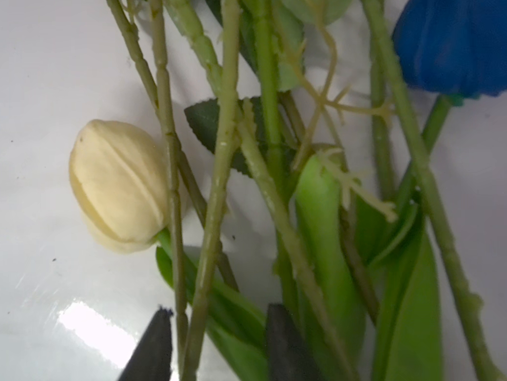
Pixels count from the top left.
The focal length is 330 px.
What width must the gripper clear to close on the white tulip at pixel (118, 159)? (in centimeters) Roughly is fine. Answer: 3 centimeters
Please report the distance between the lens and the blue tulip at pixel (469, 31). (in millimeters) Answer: 84 millimeters
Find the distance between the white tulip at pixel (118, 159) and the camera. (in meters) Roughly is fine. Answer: 0.10 meters
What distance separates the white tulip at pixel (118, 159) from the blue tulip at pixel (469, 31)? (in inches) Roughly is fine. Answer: 4 inches
